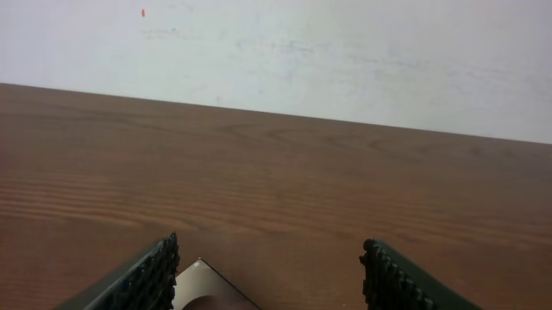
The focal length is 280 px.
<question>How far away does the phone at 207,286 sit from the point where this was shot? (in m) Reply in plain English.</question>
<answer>Somewhere near 0.246 meters.</answer>
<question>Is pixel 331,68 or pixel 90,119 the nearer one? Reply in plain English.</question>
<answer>pixel 90,119</answer>
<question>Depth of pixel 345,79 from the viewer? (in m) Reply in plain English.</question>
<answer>Pixel 345,79 sits about 0.597 meters away.</answer>
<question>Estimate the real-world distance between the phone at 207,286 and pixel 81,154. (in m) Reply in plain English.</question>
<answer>0.286 meters or so.</answer>
